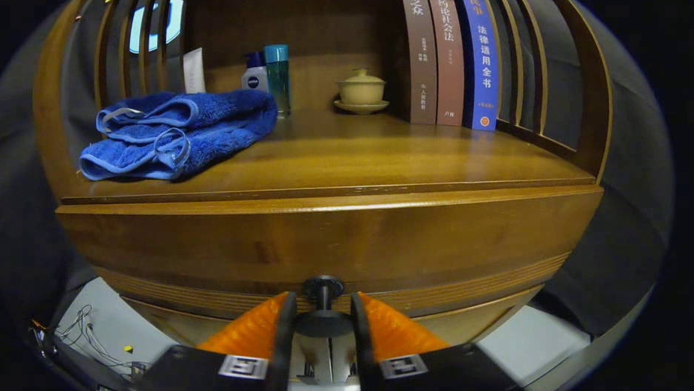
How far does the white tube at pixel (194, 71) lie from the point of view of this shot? The camera is 29.7cm from the white tube at pixel (194, 71).
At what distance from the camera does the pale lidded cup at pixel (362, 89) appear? Its depth is about 32.7cm.
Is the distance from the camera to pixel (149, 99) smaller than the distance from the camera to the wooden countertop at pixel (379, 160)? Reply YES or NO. NO.
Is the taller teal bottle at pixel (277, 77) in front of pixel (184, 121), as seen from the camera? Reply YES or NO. NO.
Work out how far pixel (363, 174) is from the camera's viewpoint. About 14.2cm from the camera.
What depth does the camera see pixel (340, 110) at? Estimated at 40.3cm.
